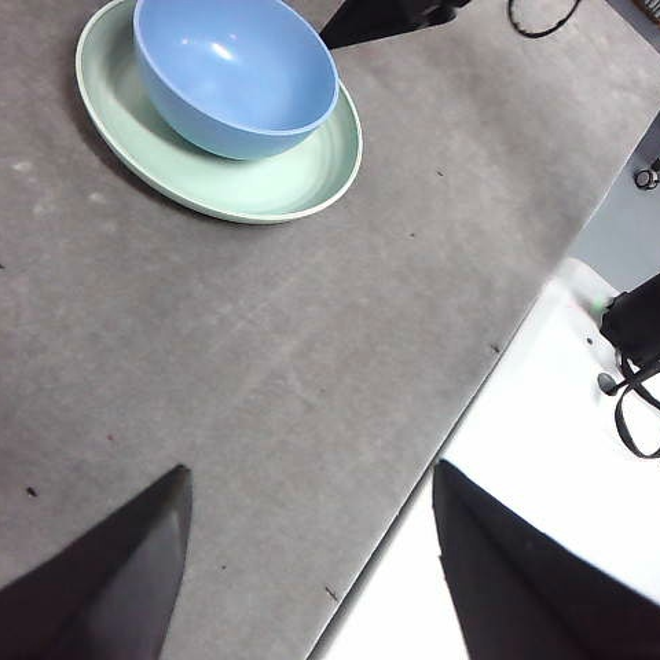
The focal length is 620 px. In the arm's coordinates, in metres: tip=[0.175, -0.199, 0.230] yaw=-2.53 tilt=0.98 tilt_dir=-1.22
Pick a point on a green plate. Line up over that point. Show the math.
Green plate: at (286, 186)
Going straight down, the gripper lands at: (157, 626)
Error right in the picture ≈ 0.052 m
Error up in the picture ≈ 0.286 m
Picture right, in the arm's axes = (cos(yaw), sin(yaw)) = (cos(-2.53), sin(-2.53)) = (-0.819, -0.574)
Picture up, in the arm's axes = (-sin(yaw), cos(yaw)) = (0.574, -0.819)
Move = error right × picture right + error up × picture up = 0.052 × (-0.819, -0.574) + 0.286 × (0.574, -0.819) = (0.122, -0.264) m
Goal = tip + move = (0.175, -0.199) + (0.122, -0.264) = (0.297, -0.463) m
Distance to move = √(0.122² + (-0.264)²) = 0.291 m
Lined up to begin with (within 0.02 m)? 0.291 ≥ 0.02, so no
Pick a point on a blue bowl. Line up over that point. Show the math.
Blue bowl: at (238, 72)
Going straight down, the gripper lands at: (157, 626)
Error right in the picture ≈ 0.007 m
Error up in the picture ≈ 0.370 m
Picture right, in the arm's axes = (cos(yaw), sin(yaw)) = (cos(-2.53), sin(-2.53)) = (-0.819, -0.574)
Picture up, in the arm's axes = (-sin(yaw), cos(yaw)) = (0.574, -0.819)
Move = error right × picture right + error up × picture up = 0.007 × (-0.819, -0.574) + 0.370 × (0.574, -0.819) = (0.207, -0.307) m
Goal = tip + move = (0.175, -0.199) + (0.207, -0.307) = (0.382, -0.506) m
Distance to move = √(0.207² + (-0.307)²) = 0.370 m
Lined up to begin with (within 0.02 m)? 0.370 ≥ 0.02, so no
